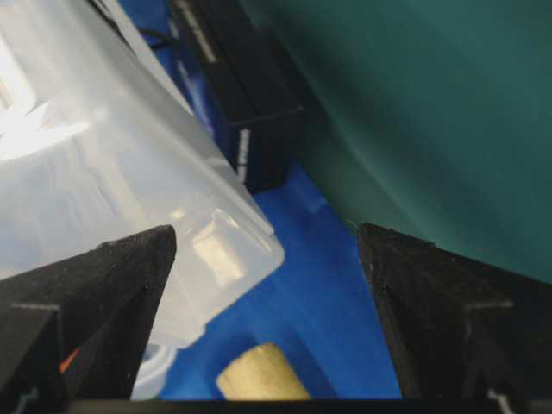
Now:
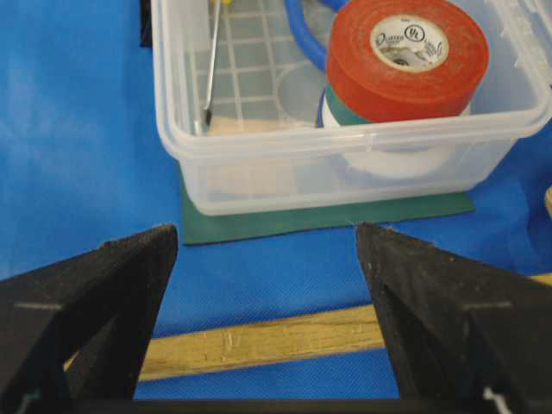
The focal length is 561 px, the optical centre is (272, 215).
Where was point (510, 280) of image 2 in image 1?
on the gripper
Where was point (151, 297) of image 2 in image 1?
on the gripper
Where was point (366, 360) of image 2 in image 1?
out of view
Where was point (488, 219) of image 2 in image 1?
out of view
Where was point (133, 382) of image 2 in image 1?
on the gripper
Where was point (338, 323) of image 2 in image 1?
out of view
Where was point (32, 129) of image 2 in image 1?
out of view
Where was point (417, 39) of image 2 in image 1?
hidden
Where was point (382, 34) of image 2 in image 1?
hidden
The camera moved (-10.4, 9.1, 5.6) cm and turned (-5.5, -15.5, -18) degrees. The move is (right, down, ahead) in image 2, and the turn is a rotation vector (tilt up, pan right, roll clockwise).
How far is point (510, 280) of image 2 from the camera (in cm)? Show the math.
In image 1: it moves with the camera, so can't triangulate
Estimated depth ≈ 10.1 cm
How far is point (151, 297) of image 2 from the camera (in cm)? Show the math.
In image 1: it moves with the camera, so can't triangulate
Estimated depth ≈ 13.4 cm
